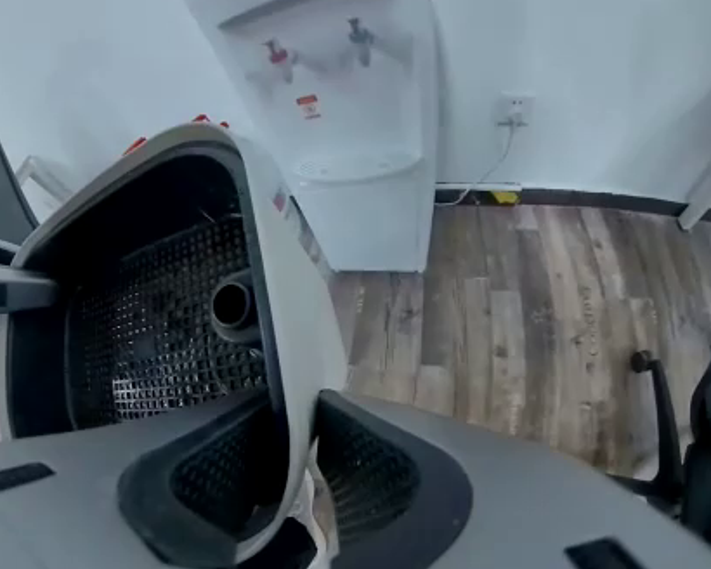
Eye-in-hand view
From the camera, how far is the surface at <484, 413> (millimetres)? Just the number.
634

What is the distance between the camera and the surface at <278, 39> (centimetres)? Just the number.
24.9

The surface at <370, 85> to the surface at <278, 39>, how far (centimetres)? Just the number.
14.3

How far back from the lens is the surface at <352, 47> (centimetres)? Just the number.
26.5

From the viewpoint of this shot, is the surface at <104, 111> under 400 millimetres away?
No.

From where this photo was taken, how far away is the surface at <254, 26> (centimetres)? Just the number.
22.8

